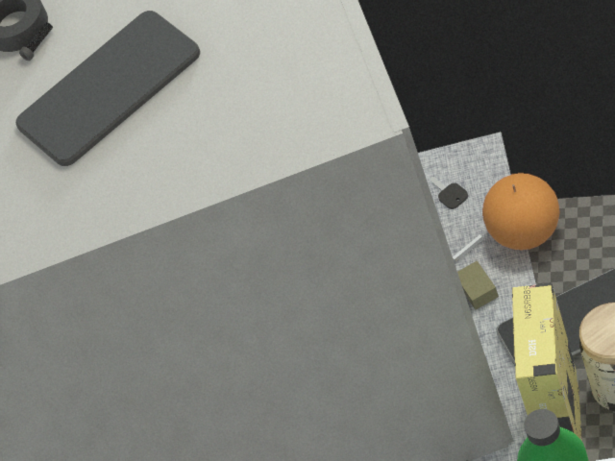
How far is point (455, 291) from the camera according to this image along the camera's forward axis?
6.882 feet

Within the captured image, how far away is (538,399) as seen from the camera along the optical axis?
86.15 inches

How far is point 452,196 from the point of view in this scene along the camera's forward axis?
8.204ft

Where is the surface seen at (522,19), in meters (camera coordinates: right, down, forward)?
(0.242, -0.237, 2.690)

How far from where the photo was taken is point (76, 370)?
80.16 inches

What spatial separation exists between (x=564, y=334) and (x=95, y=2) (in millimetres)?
554

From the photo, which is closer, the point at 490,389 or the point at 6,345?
the point at 6,345

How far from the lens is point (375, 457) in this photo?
2.268 metres

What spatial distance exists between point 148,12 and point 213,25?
0.060 m

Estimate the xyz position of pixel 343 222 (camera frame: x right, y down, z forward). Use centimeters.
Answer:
(3.0, -0.7, 198.0)

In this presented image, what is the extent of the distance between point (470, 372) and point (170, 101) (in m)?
0.413

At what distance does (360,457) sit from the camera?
7.419ft

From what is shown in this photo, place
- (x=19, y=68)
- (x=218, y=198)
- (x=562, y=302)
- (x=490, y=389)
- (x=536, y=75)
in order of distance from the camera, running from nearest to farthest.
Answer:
(x=218, y=198) < (x=19, y=68) < (x=490, y=389) < (x=562, y=302) < (x=536, y=75)

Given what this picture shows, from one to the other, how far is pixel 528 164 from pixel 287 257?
968 mm

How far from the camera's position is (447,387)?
221.0cm

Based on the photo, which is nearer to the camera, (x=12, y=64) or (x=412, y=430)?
(x=12, y=64)

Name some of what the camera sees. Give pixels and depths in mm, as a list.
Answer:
- box (544, 356): 2165 mm
- bolt (36, 42): 2053 mm

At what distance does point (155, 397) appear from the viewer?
82.55 inches
